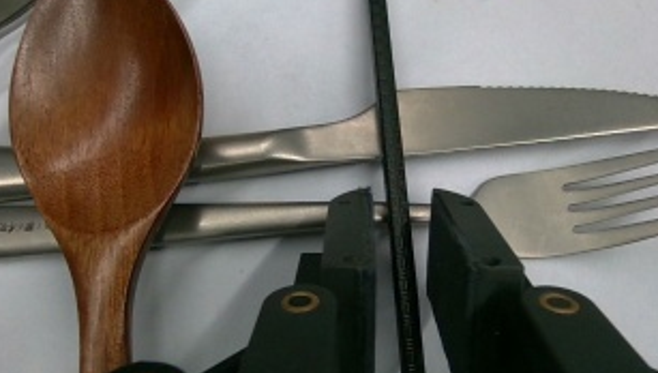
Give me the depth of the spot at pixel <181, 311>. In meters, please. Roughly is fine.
~0.11 m.
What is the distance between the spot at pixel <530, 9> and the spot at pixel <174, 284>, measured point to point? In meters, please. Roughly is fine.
~0.13 m.
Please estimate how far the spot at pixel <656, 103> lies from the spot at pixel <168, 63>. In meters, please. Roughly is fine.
~0.13 m.
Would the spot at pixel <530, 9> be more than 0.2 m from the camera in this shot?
No.
